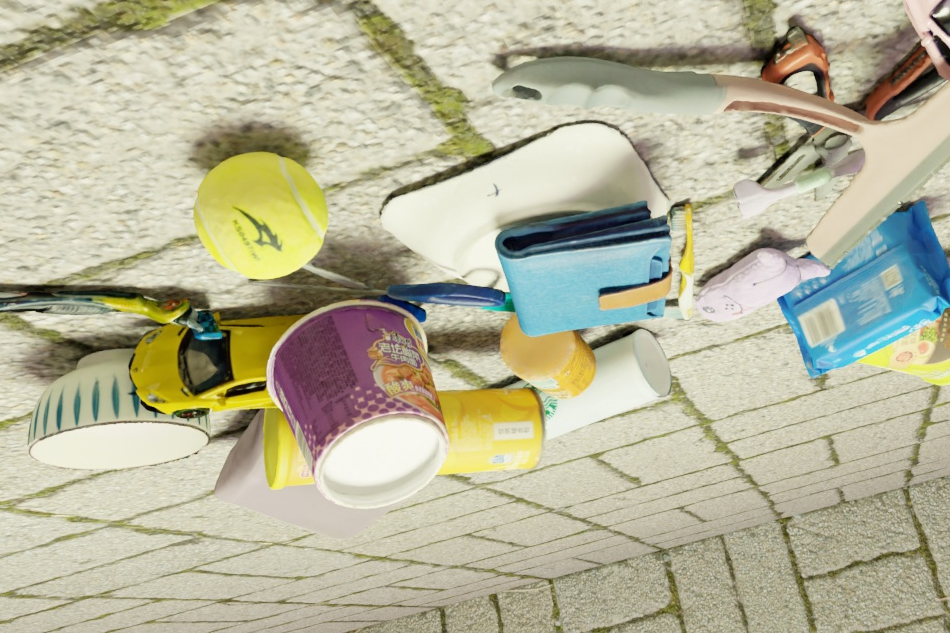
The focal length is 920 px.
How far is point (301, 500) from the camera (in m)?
0.778
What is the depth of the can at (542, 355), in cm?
75.6
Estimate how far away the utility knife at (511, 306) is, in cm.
75.9
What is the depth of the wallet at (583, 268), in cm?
59.1
